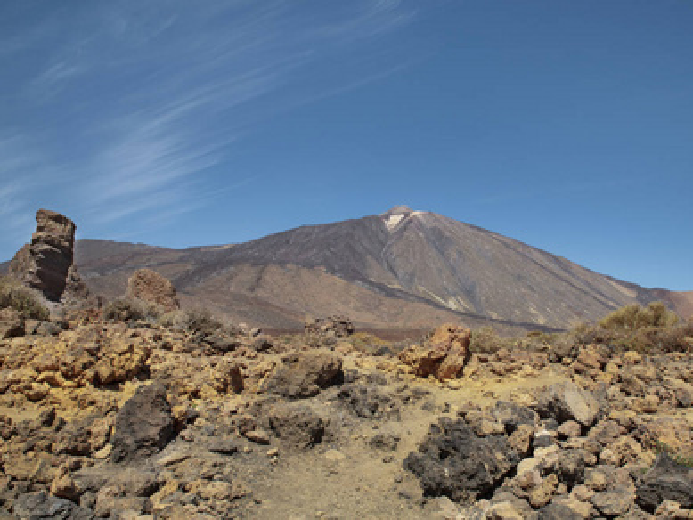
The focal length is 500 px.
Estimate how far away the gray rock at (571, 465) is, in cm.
498.8
